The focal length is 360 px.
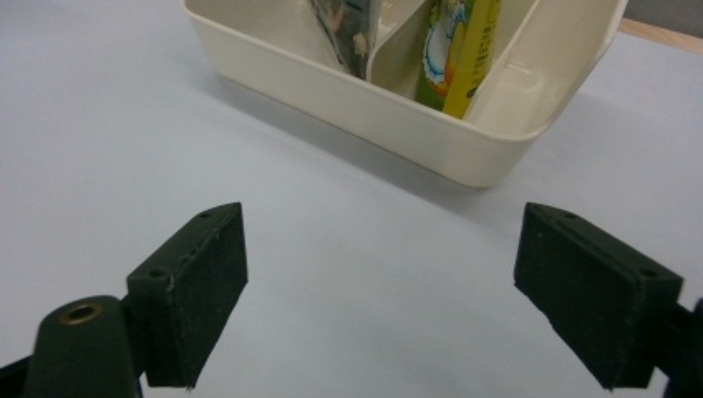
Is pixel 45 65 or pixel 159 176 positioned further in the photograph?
pixel 45 65

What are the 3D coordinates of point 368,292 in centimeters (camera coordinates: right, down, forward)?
(0.8, 4.4, 16.7)

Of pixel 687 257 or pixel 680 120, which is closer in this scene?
pixel 687 257

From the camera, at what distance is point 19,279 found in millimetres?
167

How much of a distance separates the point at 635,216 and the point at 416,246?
4.86 inches

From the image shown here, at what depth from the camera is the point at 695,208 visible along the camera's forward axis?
199 millimetres

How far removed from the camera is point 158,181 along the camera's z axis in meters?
0.20

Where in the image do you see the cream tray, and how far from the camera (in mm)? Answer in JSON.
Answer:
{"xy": [463, 150], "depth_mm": 171}

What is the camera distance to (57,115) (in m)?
0.23

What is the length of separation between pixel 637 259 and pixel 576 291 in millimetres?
14

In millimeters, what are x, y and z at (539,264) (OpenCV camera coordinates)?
(47, 16, 89)

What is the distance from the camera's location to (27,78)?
0.819 ft

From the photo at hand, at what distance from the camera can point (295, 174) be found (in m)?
0.21

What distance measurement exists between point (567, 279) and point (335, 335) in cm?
10.3

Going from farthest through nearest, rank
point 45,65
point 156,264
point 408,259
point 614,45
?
point 614,45 → point 45,65 → point 408,259 → point 156,264

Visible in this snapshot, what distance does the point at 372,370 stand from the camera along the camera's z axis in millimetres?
148

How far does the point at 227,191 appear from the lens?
0.651 feet

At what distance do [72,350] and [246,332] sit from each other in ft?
0.36
